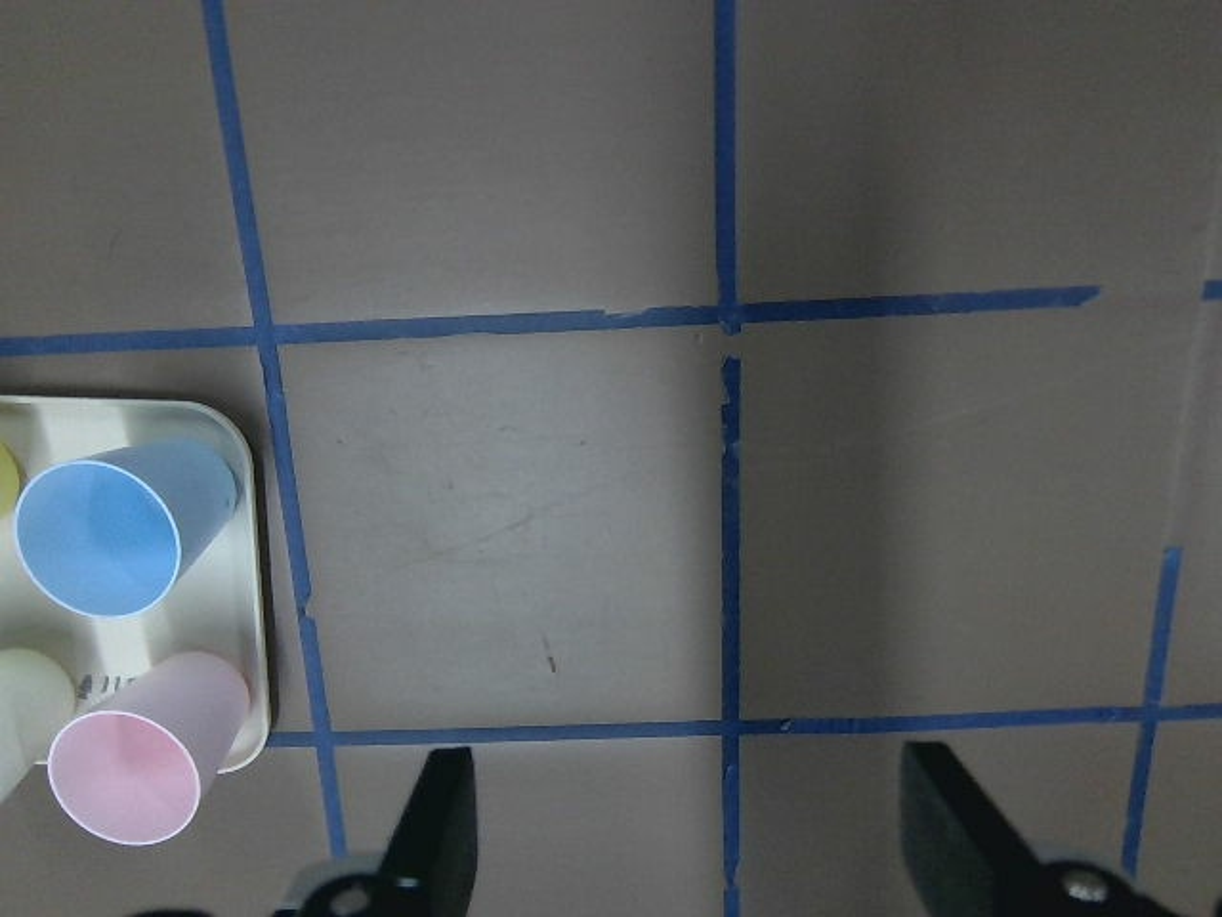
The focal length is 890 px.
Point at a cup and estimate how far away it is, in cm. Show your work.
Location: (134, 765)
Edge pixels: (119, 692), (195, 809)
Span in the image = sqrt((195 - 119)^2 + (809 - 692)^2) = 140 px
Real span: about 7.1 cm
Depth = focal length * real span / span in the image = 890 * 7.1 / 140 = 45.1 cm
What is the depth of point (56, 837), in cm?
55.4
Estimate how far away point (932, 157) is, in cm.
42.7
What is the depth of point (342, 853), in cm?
55.2
